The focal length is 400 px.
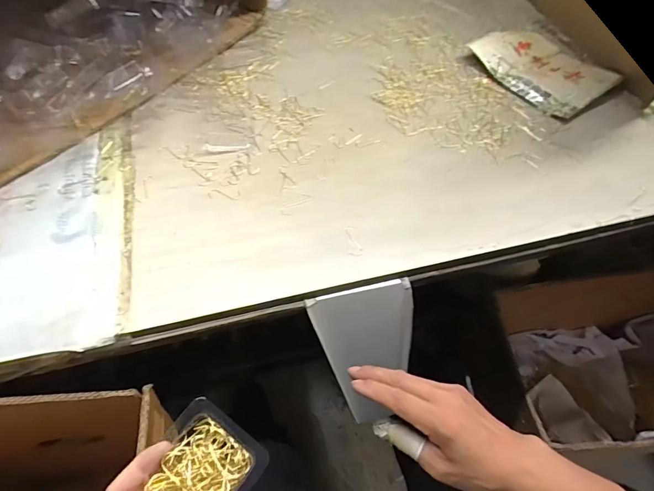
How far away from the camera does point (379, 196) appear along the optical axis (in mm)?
530

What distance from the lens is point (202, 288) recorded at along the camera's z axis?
44.9cm

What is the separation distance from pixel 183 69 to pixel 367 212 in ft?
1.312

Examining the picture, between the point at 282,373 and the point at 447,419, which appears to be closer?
the point at 447,419

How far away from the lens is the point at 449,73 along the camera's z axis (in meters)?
0.648

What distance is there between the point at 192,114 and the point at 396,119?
0.994 feet

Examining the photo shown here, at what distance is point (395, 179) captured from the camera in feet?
1.778

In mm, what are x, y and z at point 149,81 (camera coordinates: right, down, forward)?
(-270, -249, 610)

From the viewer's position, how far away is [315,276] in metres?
0.456

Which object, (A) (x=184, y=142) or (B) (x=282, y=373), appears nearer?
(A) (x=184, y=142)

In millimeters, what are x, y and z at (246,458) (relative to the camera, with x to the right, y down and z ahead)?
(-60, 160, 301)

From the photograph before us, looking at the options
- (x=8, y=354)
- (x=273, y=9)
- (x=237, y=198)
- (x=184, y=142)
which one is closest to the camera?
(x=8, y=354)

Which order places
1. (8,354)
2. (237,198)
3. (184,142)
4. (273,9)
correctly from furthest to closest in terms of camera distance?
1. (273,9)
2. (184,142)
3. (237,198)
4. (8,354)

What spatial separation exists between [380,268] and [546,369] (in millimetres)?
934

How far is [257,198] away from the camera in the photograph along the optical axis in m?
0.510

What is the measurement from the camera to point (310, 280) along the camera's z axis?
45.3cm

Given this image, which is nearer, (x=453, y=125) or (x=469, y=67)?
(x=453, y=125)

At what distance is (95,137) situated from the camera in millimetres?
569

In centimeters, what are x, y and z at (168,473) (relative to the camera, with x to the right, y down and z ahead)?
(-11.4, 16.4, 29.0)

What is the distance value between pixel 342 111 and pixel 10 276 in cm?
46.5

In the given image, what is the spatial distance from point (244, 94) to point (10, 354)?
1.472 ft

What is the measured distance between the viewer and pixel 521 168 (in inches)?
21.15

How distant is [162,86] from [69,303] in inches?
14.56
